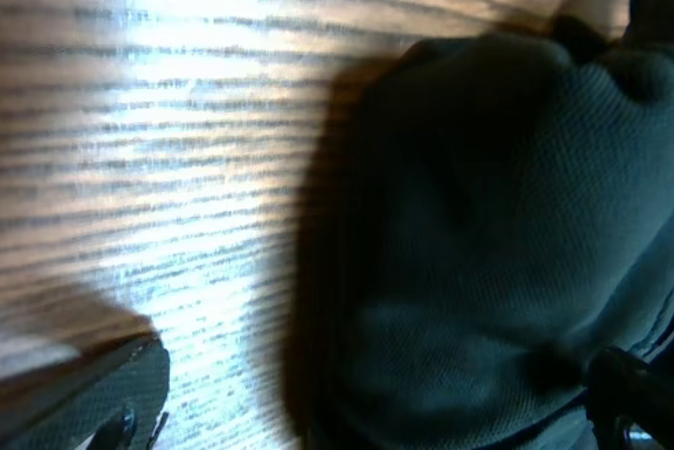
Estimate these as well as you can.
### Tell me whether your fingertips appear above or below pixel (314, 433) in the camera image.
In the camera image, the fingertips are above pixel (314, 433).

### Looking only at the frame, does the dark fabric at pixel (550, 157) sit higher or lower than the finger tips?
The dark fabric at pixel (550, 157) is higher in the frame.

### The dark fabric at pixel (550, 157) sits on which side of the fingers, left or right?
Right, no doubt.

